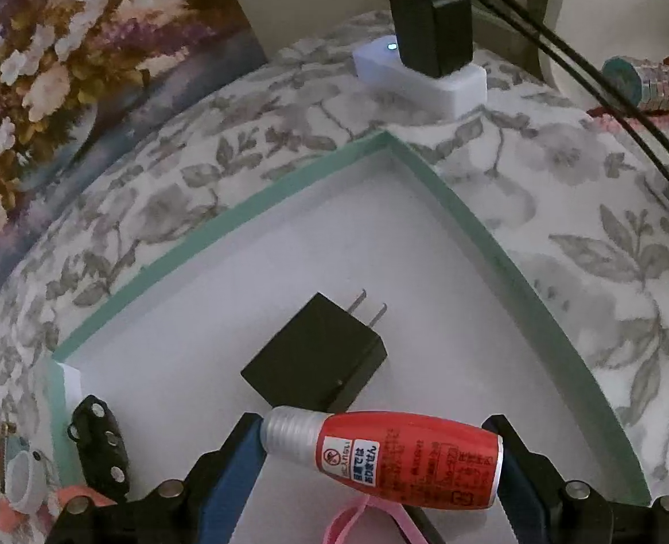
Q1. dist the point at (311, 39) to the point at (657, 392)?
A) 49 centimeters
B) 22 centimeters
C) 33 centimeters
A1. A)

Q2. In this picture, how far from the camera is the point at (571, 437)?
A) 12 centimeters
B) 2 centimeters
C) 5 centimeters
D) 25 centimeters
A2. A)

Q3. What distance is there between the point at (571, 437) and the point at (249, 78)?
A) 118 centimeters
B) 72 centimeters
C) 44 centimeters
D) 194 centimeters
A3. C)

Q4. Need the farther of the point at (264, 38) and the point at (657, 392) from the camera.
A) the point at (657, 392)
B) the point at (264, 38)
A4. B)

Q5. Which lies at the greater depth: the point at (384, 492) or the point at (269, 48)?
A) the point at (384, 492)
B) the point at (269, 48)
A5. B)

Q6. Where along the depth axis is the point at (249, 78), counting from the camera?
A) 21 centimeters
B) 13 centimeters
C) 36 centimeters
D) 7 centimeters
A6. C)

